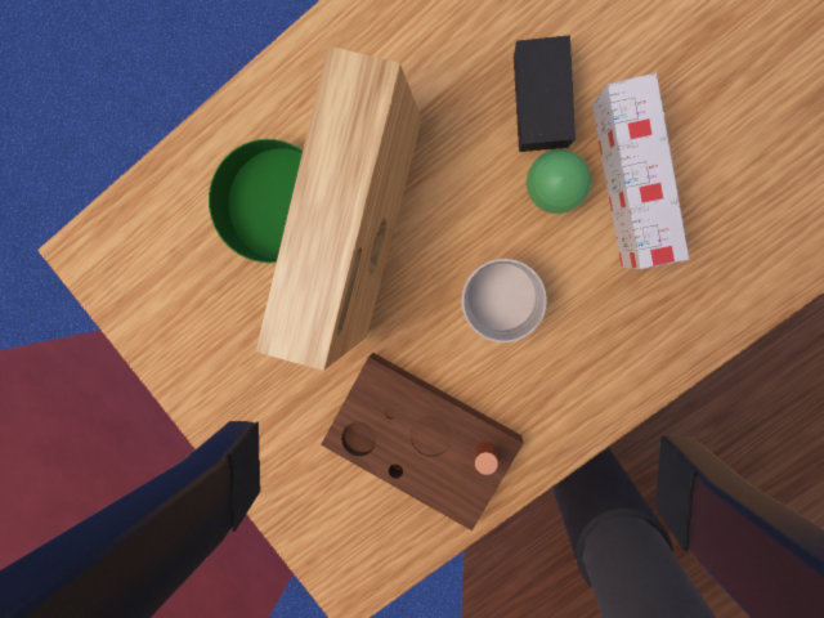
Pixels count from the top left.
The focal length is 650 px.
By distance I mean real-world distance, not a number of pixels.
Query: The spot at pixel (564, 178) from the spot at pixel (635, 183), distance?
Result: about 5.8 cm
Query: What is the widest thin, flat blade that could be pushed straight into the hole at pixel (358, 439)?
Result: about 3.4 cm
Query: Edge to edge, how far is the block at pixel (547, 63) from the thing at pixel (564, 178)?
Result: about 0.5 cm
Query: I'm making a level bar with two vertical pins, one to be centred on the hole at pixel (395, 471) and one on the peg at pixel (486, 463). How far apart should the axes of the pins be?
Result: about 8.7 cm
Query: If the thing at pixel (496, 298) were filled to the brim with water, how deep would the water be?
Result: about 5.4 cm
